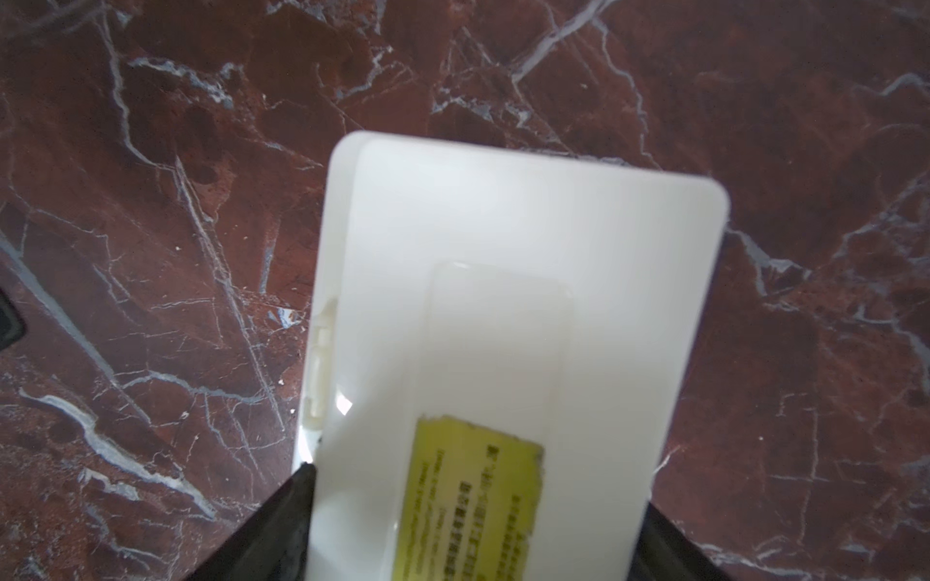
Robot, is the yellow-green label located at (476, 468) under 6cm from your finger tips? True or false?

True

